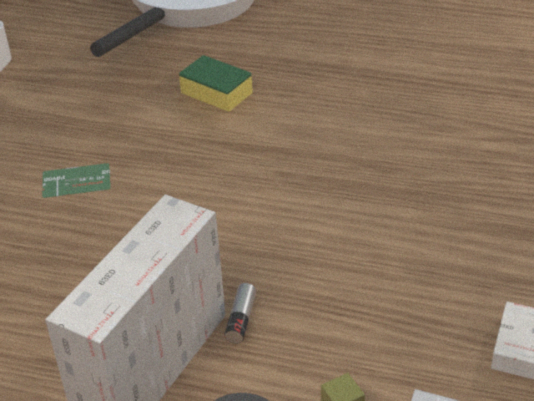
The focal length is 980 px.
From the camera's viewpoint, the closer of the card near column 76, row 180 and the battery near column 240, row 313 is the battery.
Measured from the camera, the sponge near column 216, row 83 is 135 centimeters away.
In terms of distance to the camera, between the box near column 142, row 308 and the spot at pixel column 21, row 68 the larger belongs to the spot at pixel column 21, row 68.
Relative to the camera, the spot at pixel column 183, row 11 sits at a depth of 149 centimeters.
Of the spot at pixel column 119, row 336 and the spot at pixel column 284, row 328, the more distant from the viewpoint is the spot at pixel column 284, row 328.
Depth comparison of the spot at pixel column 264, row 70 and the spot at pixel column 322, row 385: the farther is the spot at pixel column 264, row 70.
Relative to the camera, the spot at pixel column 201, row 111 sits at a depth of 136 centimeters.
